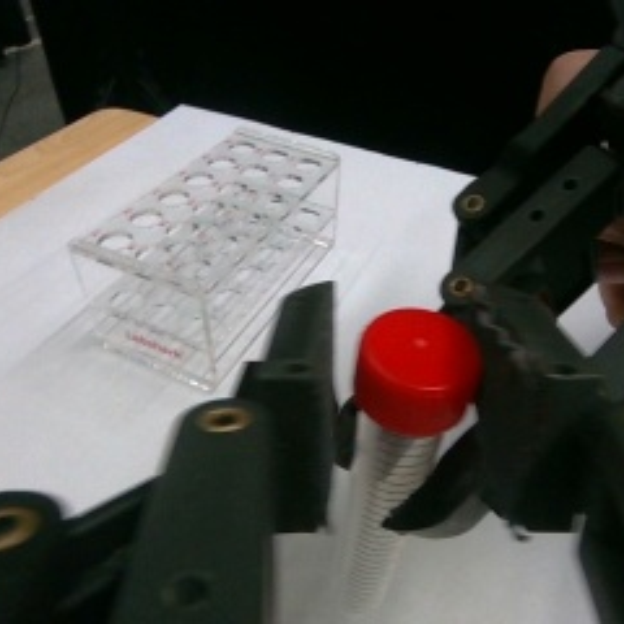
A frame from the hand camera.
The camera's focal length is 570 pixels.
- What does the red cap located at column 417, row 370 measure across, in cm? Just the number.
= 2.1
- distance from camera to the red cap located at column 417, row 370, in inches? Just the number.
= 3.7
